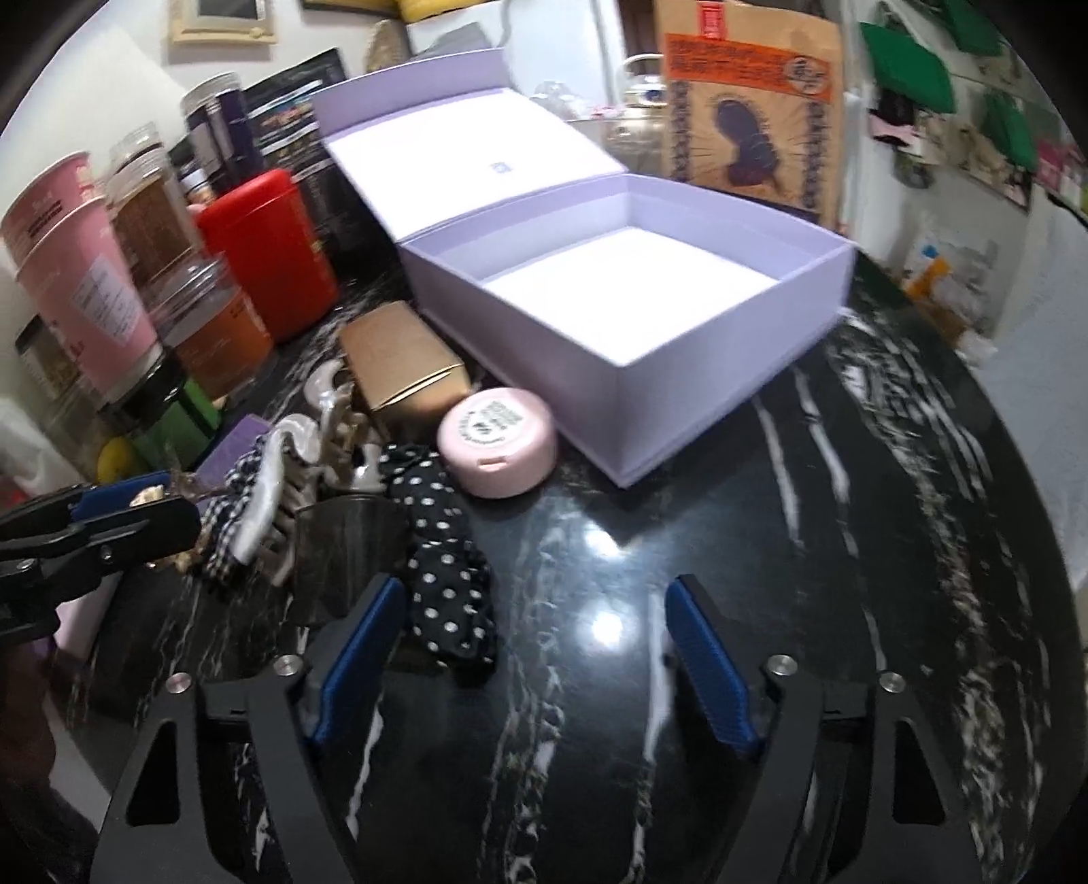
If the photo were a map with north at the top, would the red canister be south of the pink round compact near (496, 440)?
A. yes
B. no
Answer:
B
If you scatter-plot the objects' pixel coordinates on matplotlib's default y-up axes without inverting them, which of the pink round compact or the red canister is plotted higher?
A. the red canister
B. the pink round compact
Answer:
B
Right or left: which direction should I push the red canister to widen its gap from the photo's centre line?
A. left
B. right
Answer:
A
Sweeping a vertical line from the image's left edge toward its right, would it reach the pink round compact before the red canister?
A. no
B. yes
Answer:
A
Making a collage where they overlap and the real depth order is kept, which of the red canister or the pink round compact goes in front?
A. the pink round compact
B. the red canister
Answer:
A
